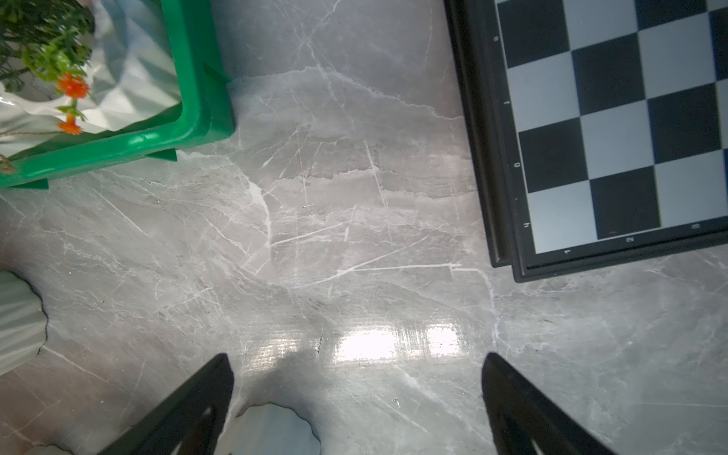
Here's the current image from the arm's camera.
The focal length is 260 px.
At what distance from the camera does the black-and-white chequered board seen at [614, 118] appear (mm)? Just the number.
150
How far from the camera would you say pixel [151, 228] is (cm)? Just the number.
23
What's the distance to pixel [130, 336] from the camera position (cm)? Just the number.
24
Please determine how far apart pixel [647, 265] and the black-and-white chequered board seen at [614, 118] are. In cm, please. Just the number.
12
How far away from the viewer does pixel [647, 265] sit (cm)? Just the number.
19
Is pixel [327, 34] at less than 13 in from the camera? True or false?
True
